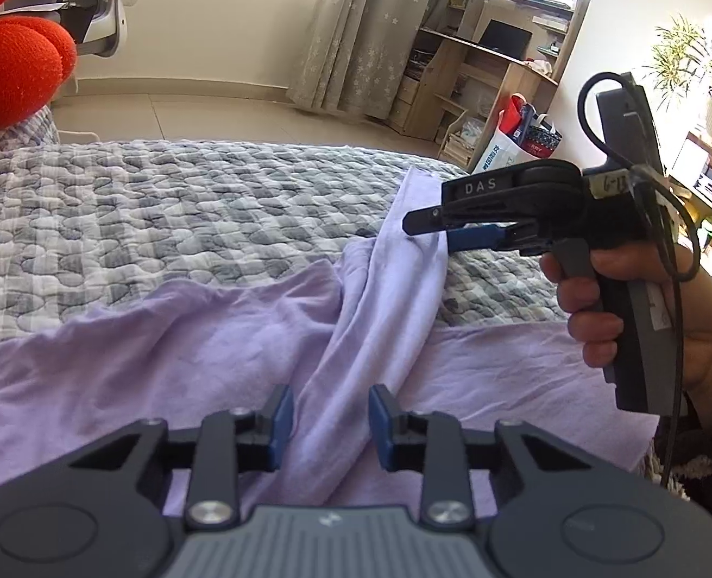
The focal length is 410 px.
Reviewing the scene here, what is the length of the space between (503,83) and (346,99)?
0.919 metres

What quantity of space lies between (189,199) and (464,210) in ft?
0.642

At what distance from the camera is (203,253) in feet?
0.775

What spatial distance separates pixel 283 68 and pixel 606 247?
2353 millimetres

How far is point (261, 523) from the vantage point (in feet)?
0.176

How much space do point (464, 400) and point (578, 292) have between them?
9.1cm

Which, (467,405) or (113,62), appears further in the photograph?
(113,62)

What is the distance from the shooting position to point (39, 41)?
0.949 ft

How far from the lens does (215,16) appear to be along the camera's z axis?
67.25 inches

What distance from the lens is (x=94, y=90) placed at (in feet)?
5.146

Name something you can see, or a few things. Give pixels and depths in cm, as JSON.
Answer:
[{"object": "checked quilt", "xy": [127, 220], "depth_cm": 23.8}]

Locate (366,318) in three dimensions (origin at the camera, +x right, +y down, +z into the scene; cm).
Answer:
(0.5, 1.6, 21.3)

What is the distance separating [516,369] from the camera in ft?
0.752

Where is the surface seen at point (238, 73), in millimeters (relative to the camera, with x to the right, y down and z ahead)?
(-643, -1225, 1999)

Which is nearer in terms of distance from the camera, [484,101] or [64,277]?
[64,277]

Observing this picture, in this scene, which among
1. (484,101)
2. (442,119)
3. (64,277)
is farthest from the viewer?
(442,119)

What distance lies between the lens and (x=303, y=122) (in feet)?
6.508

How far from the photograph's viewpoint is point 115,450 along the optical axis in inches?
2.83
